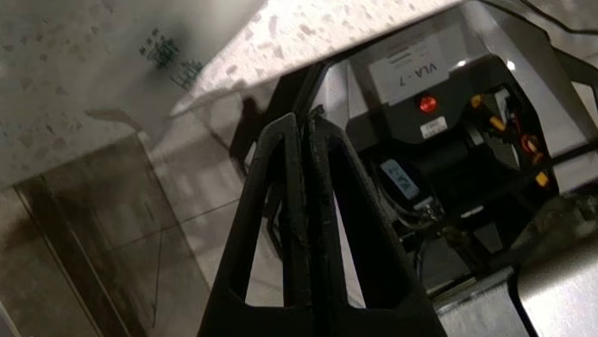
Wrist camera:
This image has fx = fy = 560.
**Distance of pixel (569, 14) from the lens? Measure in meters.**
1.121 meters.

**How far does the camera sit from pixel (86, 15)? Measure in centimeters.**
17.5 centimeters.

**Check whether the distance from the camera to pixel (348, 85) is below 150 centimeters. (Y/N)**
Y.

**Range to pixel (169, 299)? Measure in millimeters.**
1103 millimeters.

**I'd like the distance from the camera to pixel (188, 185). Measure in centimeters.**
107.6 centimeters.

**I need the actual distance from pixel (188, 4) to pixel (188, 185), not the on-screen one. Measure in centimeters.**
92.5 centimeters.

